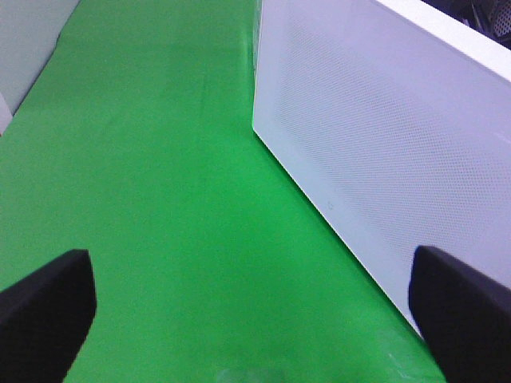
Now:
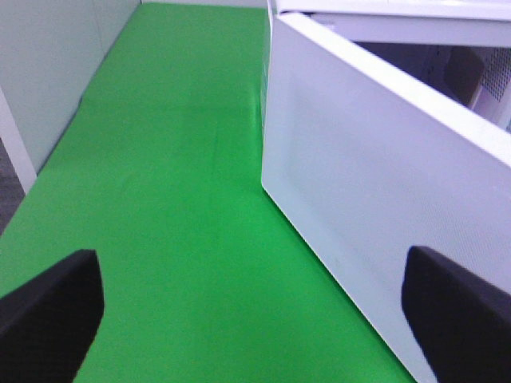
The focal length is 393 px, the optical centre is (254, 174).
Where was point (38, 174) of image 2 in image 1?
[14, 114]
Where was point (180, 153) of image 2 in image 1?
[166, 95]
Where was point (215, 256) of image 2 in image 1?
[203, 200]
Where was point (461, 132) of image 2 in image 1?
[473, 54]
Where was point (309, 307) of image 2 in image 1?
[298, 251]
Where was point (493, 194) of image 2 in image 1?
[503, 124]
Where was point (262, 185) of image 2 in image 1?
[253, 128]
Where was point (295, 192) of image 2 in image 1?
[287, 135]
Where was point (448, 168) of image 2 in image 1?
[455, 98]
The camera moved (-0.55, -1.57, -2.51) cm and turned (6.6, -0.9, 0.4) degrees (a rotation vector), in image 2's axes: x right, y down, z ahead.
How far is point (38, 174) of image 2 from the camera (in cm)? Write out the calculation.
In image 1: (14, 114)
Lens distortion: small
With the camera's turn undone = (14, 114) rotated by (-6.6, 0.9, -0.4) degrees = (25, 162)
Shift in x = 25 - 38 = -13 px
Pixels from centre = 25 - 254 = -229 px
Depth = (focal length × move right - pixels from centre × move ahead) / shift = (393 × (-0.55) - (-229) × (-2.51)) / (-13) = (-216.15 - 574.79) / (-13) = -790.94 / (-13) = 60.8 cm
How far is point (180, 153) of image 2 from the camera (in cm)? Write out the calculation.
In image 1: (166, 95)
Lens distortion: small
With the camera's turn undone = (166, 95) rotated by (-6.6, 0.9, -0.4) degrees = (173, 142)
Shift in y = 142 - 153 = -11 px
Pixels from centre = 142 - 174 = -32 px
Depth = (focal length × move down - pixels from centre × move ahead) / shift = (393 × (-1.57) - (-32) × (-2.51)) / (-11) = (-617.01 - 80.32) / (-11) = -697.33 / (-11) = 63.4 cm
